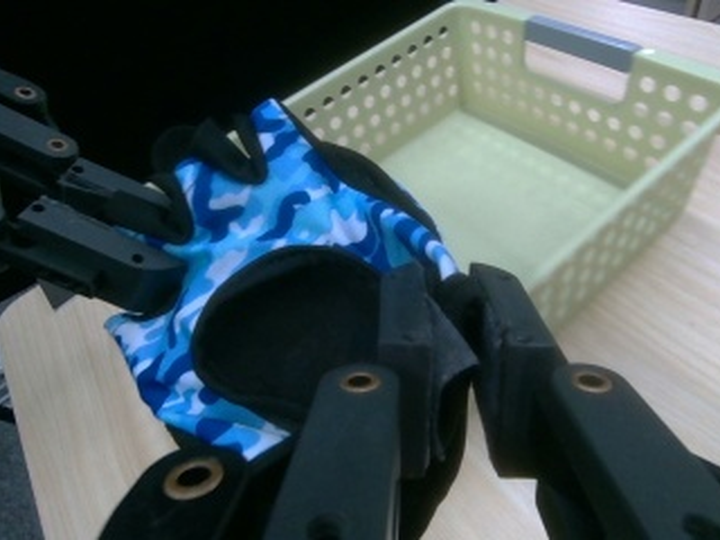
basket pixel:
<644, 102>
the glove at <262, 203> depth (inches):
5.3
